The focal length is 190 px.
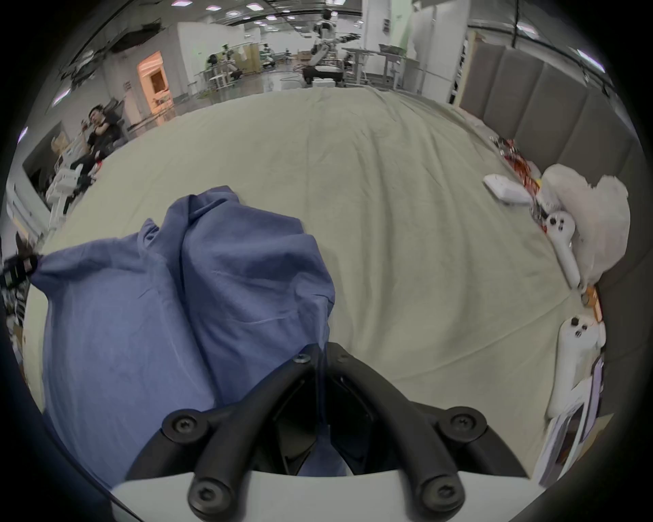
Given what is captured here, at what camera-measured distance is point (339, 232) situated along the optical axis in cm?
15.4

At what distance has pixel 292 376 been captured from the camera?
0.071 m

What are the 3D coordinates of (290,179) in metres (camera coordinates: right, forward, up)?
(-0.038, 0.189, 0.086)

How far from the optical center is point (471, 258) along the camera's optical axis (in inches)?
5.66

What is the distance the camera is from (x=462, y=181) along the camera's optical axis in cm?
19.9

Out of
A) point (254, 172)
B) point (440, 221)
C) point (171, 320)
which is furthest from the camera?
point (254, 172)

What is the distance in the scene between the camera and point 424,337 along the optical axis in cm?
11.3

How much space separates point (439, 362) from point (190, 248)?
20.3 centimetres

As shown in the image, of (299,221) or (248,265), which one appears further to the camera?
(299,221)

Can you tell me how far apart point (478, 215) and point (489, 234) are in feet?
0.083

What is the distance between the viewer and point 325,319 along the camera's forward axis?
0.116m

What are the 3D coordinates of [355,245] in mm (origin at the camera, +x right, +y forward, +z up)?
(22, 148, 13)

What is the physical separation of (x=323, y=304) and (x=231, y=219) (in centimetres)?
10.1

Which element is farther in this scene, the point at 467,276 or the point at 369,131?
the point at 369,131

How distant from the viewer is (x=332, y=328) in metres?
0.117

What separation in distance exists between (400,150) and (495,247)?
174 millimetres

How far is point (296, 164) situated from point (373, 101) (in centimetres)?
36.5

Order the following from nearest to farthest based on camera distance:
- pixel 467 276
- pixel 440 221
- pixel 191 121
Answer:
pixel 467 276, pixel 440 221, pixel 191 121

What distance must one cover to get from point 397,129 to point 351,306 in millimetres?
311

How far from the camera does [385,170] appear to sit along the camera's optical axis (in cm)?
19.9

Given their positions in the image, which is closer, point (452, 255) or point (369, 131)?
point (452, 255)

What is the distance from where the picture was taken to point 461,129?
0.302 metres

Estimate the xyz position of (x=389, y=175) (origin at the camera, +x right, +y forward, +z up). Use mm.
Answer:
(70, 194, 96)
